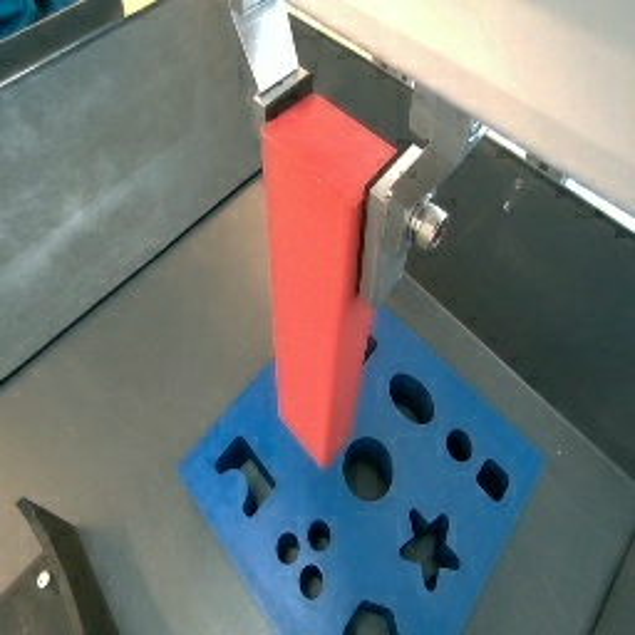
Please determine whether the bar near <316, 288> is closer to the camera than the blue holed board near <375, 509>.
Yes
The point at <571, 457> is how far from the camera?
37.7 cm
Would the point at <68, 569> be farther from the viewpoint than the point at <162, 301>?
No
Which one is closer up, the point at <286, 432> or the point at <355, 107>?
The point at <286, 432>
